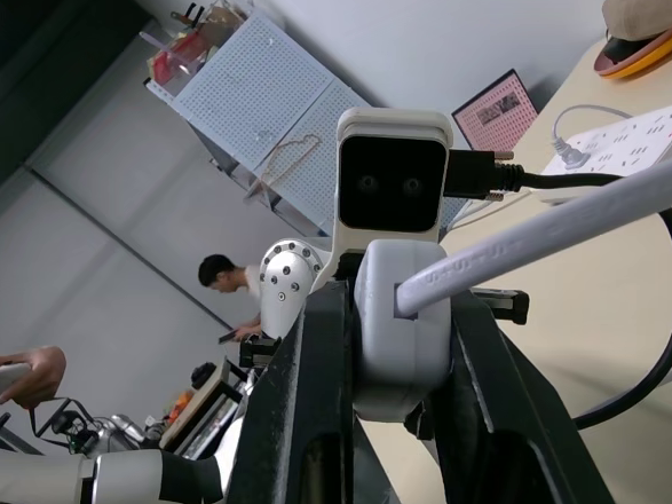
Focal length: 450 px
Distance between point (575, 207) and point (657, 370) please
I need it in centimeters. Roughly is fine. They're about 19 cm apart.
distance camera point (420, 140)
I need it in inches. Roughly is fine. Roughly 6 in from the viewpoint.
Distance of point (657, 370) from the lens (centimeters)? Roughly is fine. Maybe 20 cm.
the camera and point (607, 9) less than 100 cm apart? yep
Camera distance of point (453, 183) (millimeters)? Maybe 183 mm.
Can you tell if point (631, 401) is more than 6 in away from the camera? yep
